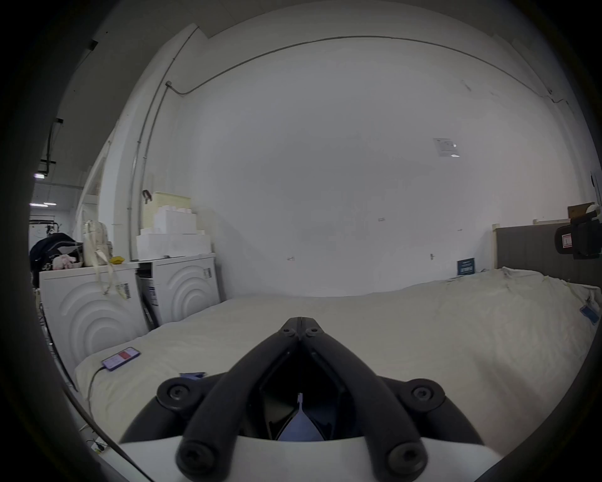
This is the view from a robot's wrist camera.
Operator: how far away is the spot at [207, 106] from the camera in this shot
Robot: About 1463mm.
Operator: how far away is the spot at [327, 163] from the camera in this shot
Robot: About 1175mm.
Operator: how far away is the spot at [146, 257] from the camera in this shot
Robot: About 761mm.
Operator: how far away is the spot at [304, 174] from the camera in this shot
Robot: About 1218mm.
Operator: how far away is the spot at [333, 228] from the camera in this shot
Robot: About 1173mm.
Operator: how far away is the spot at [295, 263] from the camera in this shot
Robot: About 1241mm.
